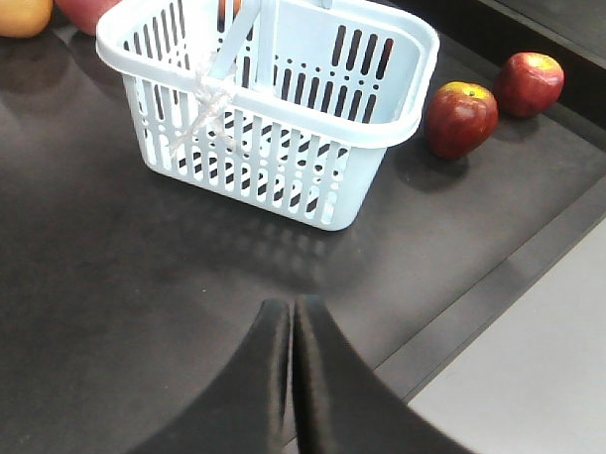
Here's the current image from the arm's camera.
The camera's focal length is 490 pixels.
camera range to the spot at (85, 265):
0.412 m.
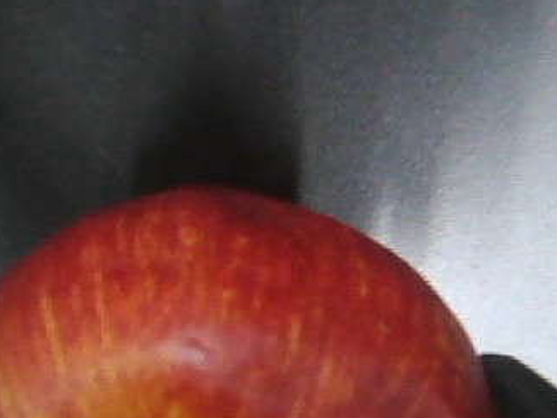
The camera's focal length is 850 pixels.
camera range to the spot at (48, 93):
0.141 m.
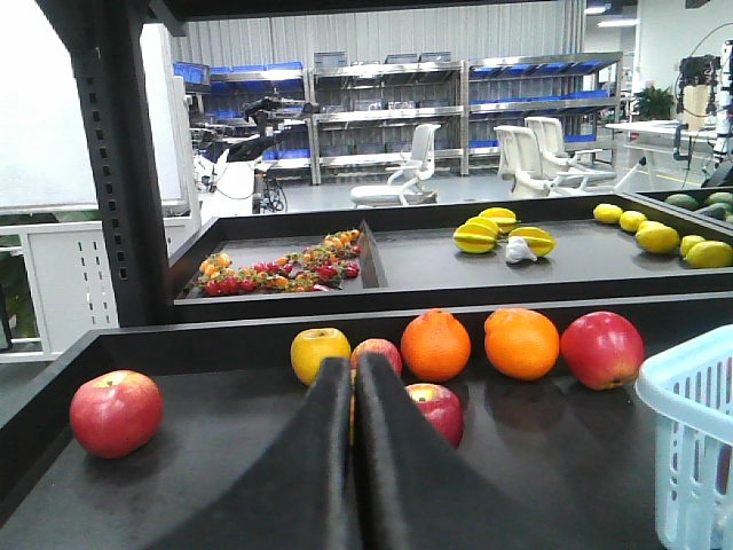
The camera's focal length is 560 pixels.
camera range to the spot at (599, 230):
1.441 m.
